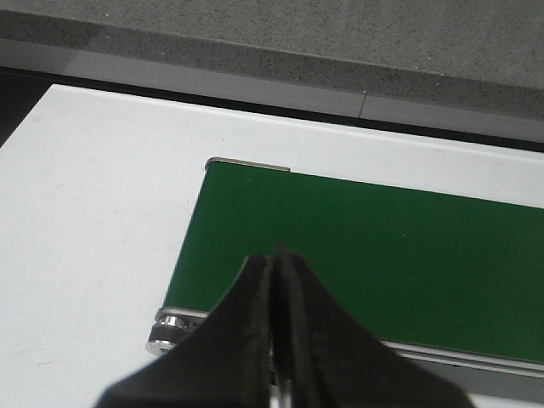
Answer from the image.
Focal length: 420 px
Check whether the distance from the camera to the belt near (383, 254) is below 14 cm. No.
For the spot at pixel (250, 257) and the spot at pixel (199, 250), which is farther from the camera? spot at pixel (199, 250)
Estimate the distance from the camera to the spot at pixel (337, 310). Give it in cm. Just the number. 8.5
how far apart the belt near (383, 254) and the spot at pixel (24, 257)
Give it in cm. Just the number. 32.1
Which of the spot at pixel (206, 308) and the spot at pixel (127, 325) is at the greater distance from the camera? spot at pixel (127, 325)
